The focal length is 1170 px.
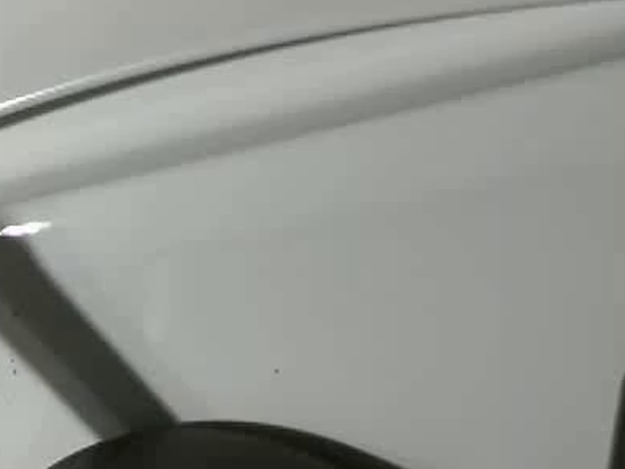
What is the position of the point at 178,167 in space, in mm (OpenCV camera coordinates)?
(-43, -22, 374)

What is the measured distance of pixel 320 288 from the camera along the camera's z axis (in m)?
0.38

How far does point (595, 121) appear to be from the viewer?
0.35 metres

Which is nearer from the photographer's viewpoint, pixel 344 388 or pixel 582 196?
pixel 582 196

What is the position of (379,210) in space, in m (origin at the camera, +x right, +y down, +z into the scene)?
(0.019, -0.007, 0.368)

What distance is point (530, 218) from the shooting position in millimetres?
362

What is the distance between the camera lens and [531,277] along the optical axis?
1.210 feet

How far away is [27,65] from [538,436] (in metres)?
0.21

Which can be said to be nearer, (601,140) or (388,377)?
(601,140)

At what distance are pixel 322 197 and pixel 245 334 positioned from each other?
0.06 metres

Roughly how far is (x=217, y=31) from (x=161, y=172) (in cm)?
4.8

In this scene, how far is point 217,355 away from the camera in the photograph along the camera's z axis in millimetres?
396

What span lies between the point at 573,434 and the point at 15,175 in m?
0.20

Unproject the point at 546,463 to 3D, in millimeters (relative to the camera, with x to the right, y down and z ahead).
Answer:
(74, 75, 398)

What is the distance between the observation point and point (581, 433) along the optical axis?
0.39 m

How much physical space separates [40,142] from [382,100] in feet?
0.37

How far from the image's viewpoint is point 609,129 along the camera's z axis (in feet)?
1.15

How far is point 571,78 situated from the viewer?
0.35 m

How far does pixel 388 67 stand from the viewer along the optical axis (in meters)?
0.36

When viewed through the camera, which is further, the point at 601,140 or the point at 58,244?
the point at 58,244

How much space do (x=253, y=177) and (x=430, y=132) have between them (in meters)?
0.06
